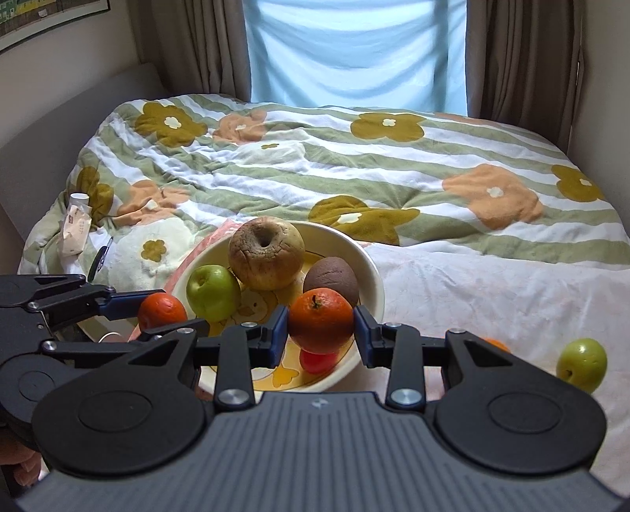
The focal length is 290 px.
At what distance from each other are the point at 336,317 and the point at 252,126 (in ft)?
3.640

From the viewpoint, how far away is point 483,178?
718 mm

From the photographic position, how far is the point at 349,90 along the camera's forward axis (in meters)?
1.349

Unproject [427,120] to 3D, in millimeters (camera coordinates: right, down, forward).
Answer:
(406, -449, 971)

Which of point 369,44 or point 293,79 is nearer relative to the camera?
point 369,44

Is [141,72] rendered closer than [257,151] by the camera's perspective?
No

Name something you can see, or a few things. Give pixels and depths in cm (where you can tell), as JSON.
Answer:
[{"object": "white sheet", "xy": [492, 299], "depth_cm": 25.5}, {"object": "partly hidden orange fruit", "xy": [497, 344]}]

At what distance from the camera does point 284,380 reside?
8.65 inches

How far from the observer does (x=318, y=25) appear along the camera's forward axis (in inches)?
45.39

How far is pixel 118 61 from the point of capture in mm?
1053

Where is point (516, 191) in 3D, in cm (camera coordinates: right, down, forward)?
(54.0, -13.6, 65.8)

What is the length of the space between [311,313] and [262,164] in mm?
818

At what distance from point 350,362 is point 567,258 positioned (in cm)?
61.1

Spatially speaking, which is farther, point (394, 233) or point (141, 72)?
point (141, 72)

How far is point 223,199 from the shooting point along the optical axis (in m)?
0.786

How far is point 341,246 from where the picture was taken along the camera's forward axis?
0.293 metres

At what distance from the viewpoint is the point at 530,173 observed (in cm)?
73.2

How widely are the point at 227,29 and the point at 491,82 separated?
1294 millimetres
